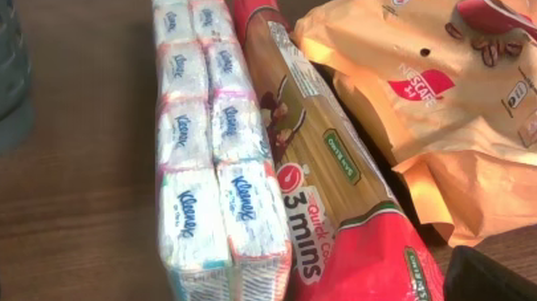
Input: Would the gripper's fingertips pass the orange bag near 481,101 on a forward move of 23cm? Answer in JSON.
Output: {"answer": true}
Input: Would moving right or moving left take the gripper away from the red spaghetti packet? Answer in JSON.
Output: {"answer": "left"}
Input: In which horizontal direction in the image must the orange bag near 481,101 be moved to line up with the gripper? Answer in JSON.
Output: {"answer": "left"}
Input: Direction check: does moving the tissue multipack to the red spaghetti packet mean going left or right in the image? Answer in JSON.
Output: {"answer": "right"}
